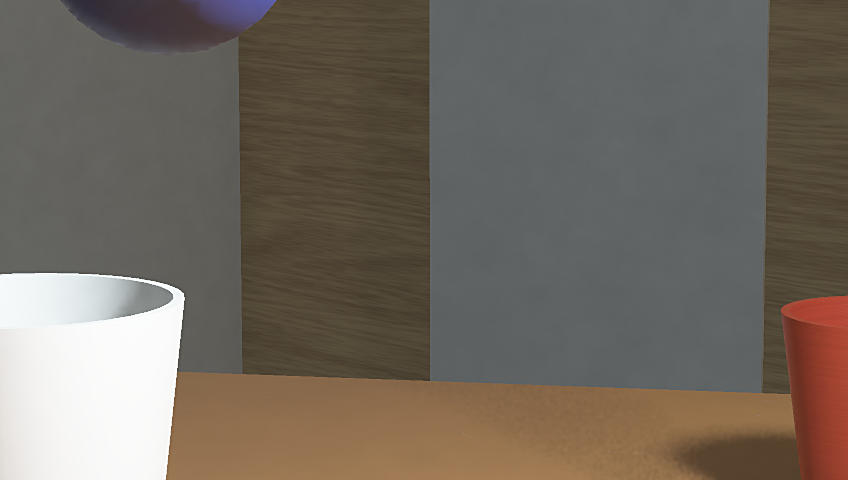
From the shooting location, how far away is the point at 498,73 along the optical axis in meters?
3.114

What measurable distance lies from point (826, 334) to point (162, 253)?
3851 millimetres

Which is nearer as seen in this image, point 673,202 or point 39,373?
point 39,373

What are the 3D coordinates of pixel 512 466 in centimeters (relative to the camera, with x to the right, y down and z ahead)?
(3.4, 8.7, 100.3)

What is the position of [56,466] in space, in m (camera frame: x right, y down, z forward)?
(-0.097, 0.059, 0.683)

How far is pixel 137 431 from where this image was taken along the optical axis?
696mm

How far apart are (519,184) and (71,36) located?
5.126ft

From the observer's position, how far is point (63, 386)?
67.8cm

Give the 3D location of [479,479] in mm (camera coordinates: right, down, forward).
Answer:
(21, 91, 983)

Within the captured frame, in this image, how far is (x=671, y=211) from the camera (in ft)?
10.172

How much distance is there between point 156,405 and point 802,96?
3.235m

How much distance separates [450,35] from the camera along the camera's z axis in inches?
122.77

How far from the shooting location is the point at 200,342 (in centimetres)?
476.6

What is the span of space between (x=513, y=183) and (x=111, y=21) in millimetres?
2603

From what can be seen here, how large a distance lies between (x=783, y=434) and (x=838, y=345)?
0.187m

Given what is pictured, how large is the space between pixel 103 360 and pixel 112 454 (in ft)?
0.088

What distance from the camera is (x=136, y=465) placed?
699mm

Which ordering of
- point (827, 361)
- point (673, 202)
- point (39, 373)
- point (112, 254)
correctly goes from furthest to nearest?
1. point (112, 254)
2. point (673, 202)
3. point (827, 361)
4. point (39, 373)

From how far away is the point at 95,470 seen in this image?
0.689 metres

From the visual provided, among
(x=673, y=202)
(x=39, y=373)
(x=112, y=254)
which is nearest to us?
(x=39, y=373)

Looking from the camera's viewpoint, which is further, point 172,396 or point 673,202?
point 673,202

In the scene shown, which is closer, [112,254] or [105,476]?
[105,476]

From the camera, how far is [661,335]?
3.125 metres
